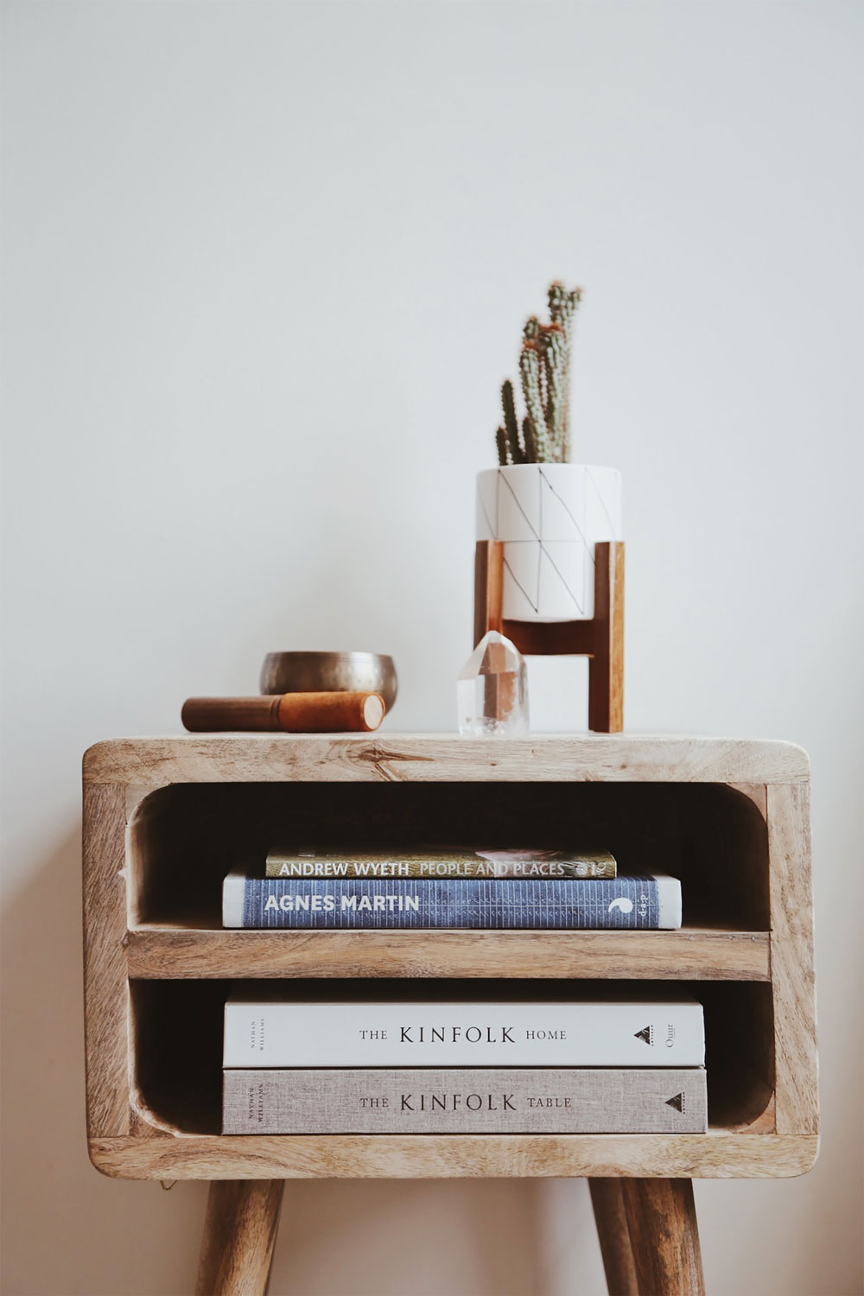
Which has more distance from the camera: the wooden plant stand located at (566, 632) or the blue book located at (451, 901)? the wooden plant stand
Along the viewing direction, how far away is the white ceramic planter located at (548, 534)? roughly 81.7 cm
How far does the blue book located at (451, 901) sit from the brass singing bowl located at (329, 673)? roughly 18.6 cm
